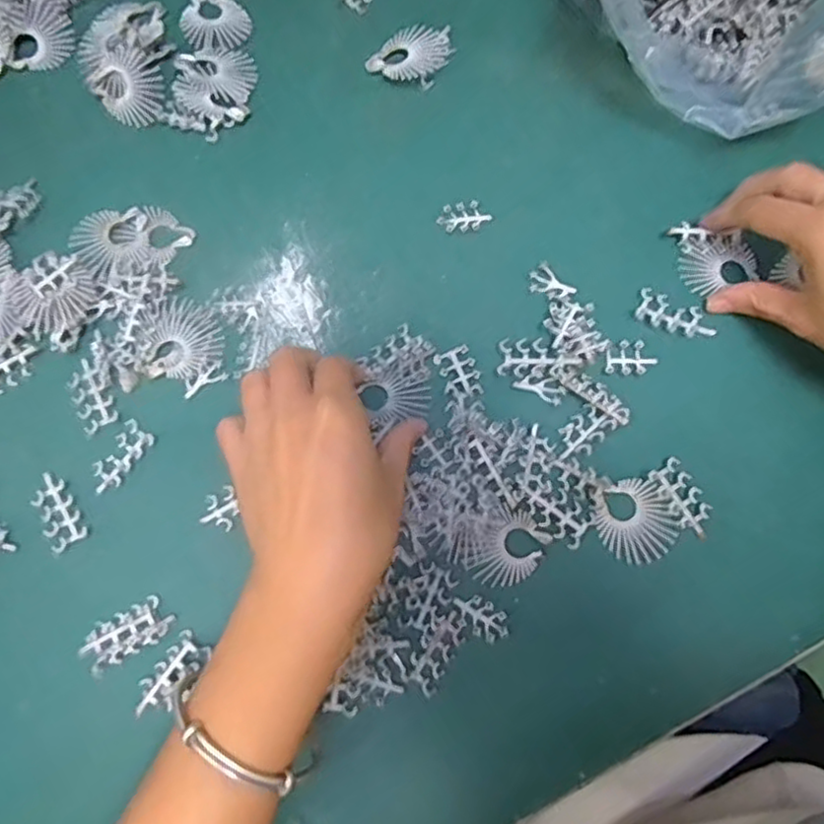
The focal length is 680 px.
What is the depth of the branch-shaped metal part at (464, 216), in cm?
37.7
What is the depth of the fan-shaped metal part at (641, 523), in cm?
33.7
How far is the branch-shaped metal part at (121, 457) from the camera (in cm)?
34.7
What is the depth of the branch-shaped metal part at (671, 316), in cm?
36.0
